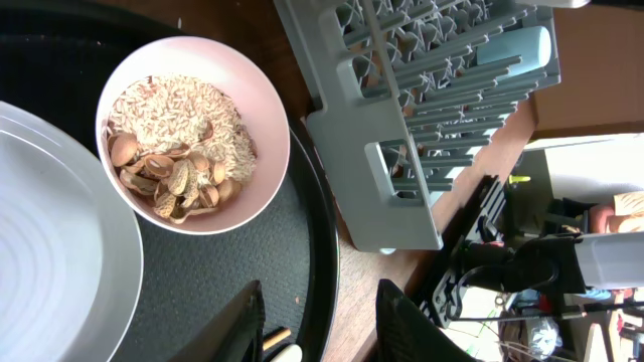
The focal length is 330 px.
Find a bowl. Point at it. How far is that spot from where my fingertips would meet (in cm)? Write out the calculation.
Where the fingertips would meet: at (319, 297), depth ≈ 9.5 cm
Bowl: at (184, 55), depth ≈ 20.7 cm
Forward = object depth - fingertip depth = 20.7 - 9.5 = 11.2 cm
Right of the fingertips ≈ -8.7 cm
Down from the fingertips ≈ -11.4 cm
Distance = sqrt(forward^2 + right^2 + down^2) = sqrt(11.2^2 + (-8.7)^2 + (-11.4)^2) = 18.2 cm
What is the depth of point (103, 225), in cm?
19.9
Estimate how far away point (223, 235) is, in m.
0.259
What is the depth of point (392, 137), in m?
0.261
